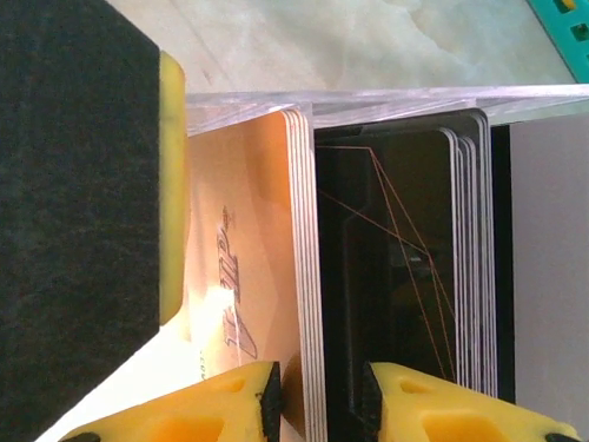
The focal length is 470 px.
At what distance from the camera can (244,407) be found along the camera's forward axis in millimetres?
73

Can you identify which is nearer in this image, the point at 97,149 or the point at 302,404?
the point at 97,149

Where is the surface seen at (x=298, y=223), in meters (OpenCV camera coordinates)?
(0.001, 0.000, 0.087)

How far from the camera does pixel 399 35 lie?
147 mm

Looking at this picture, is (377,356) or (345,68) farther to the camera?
(345,68)

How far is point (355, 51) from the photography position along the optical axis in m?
0.14

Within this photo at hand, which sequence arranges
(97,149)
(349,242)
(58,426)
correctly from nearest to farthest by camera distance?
(97,149)
(349,242)
(58,426)

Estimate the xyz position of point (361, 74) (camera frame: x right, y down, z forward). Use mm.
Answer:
(21, -46, 145)

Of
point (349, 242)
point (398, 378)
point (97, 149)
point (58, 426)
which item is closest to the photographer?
point (97, 149)

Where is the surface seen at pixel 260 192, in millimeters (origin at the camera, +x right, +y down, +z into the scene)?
(-7, -6, 92)

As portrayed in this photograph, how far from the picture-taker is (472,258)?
0.292 ft

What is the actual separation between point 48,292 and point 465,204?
0.241 ft

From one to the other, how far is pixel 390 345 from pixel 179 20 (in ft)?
0.34

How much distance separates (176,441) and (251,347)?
0.111ft

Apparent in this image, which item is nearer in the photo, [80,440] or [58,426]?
[80,440]

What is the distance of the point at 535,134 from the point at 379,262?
1.73 inches

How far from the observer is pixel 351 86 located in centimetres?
14.4

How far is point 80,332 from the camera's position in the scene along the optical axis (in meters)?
0.05

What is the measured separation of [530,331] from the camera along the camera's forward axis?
104 mm

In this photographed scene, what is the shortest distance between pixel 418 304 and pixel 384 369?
0.01m

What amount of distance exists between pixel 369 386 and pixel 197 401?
0.03 metres

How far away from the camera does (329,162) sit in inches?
4.00

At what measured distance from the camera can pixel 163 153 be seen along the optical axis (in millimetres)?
61
